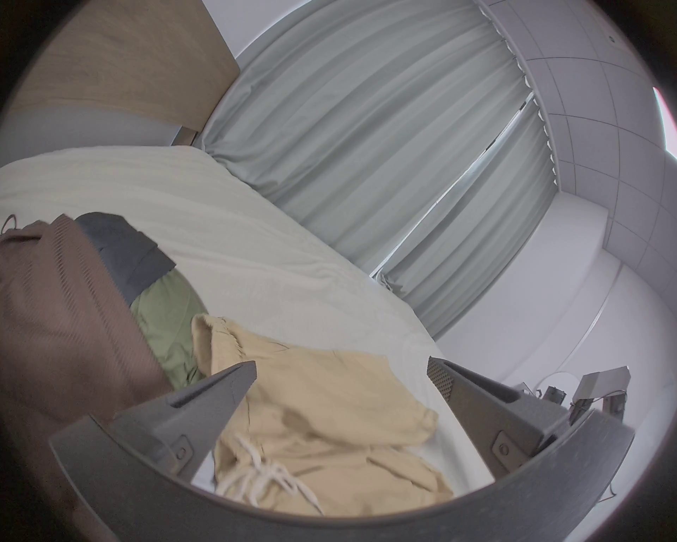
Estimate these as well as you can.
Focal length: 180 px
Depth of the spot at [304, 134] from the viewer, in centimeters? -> 82 cm.
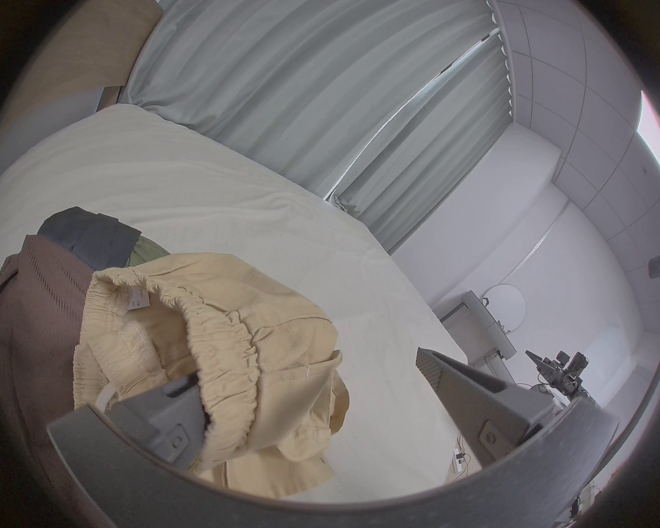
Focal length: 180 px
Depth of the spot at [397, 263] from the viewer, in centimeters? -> 226 cm.
